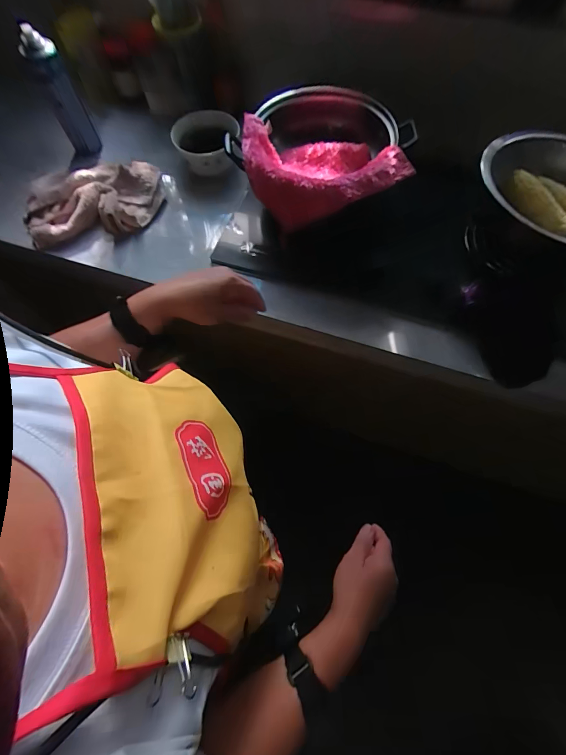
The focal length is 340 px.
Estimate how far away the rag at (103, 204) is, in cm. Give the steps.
Edges: (23, 219), (164, 196)
Physical span ≈ 31.1 cm
Span in the image = sqrt((164 - 23)^2 + (219 - 196)^2) = 143 px
Depth = focal length * physical span / span in the image = 340 * 31.1 / 143 = 73.9 cm
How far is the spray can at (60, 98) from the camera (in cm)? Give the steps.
Edges: (22, 22), (96, 155)
Physical span ≈ 33.8 cm
Span in the image = sqrt((96 - 22)^2 + (155 - 22)^2) = 152 px
Depth = focal length * physical span / span in the image = 340 * 33.8 / 152 = 75.6 cm
